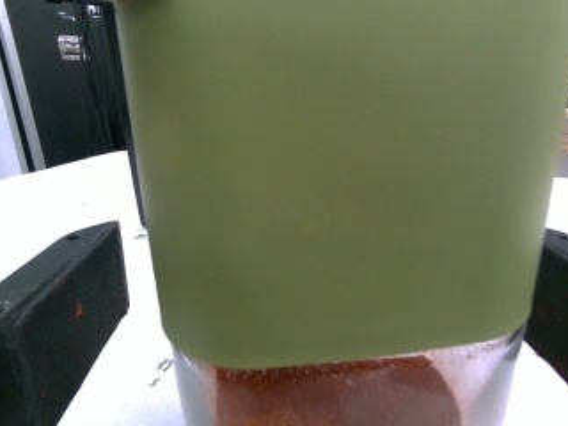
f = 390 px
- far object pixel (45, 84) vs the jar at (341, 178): pixel (45, 84)
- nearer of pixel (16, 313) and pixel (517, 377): pixel (16, 313)
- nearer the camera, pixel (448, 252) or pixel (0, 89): pixel (448, 252)
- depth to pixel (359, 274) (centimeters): 4.8
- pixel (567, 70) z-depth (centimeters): 4.6
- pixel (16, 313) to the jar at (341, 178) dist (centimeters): 5.3
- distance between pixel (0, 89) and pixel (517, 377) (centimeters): 197.8
